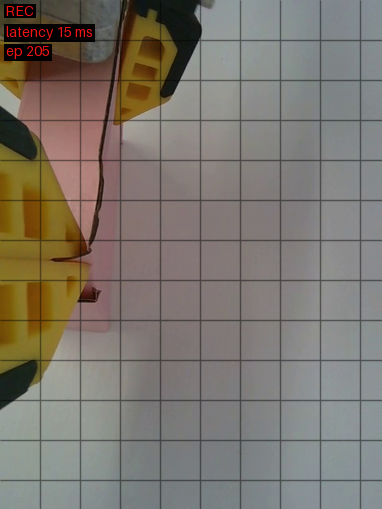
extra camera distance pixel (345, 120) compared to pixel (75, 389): 5.3 inches
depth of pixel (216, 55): 12.3 inches
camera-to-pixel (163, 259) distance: 8.9 inches
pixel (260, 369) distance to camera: 8.5 inches
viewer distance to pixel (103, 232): 8.2 inches
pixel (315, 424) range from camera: 8.3 inches
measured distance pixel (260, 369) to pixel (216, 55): 11.8 inches
